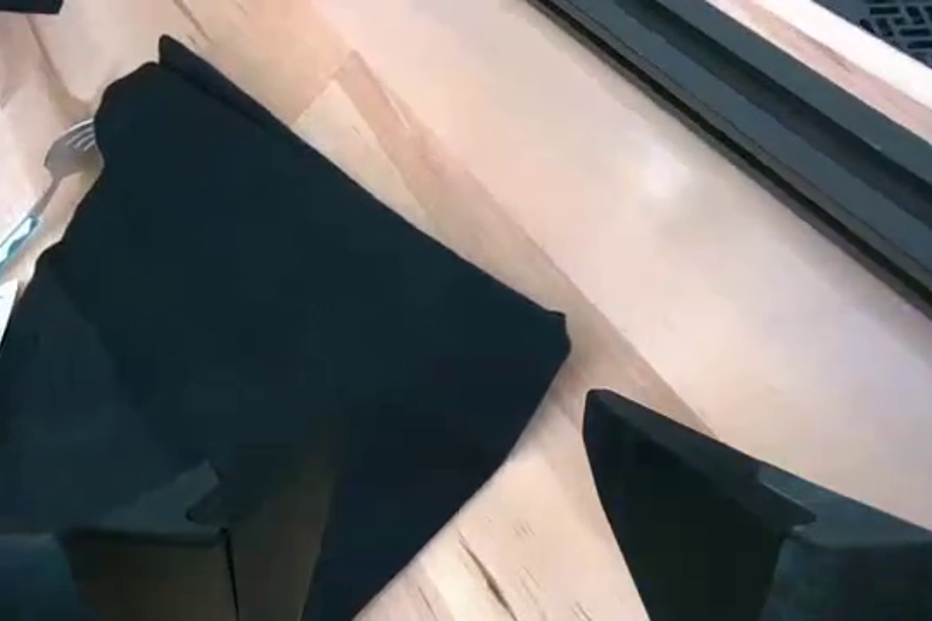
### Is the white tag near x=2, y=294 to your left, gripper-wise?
yes

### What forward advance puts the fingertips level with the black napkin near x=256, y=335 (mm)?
Roughly 97 mm ahead of the tips.

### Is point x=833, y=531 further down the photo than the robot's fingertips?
Yes.

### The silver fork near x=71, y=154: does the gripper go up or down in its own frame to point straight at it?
In the tool frame, pointing straight at the silver fork near x=71, y=154 requires the gripper to move up.

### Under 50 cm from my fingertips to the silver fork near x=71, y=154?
yes

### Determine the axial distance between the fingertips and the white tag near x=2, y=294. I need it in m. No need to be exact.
Something like 0.19 m.

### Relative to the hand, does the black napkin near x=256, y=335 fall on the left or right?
Confirmed: left.

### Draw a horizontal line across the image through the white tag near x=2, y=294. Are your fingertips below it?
Yes.

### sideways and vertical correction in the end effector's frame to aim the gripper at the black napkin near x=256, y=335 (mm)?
Shift 67 mm to the left and 26 mm down.

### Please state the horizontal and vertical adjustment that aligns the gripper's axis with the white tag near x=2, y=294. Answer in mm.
In the tool frame, pointing the fingers straight at the white tag near x=2, y=294 calls for a shift of 228 mm to the left and 39 mm down.

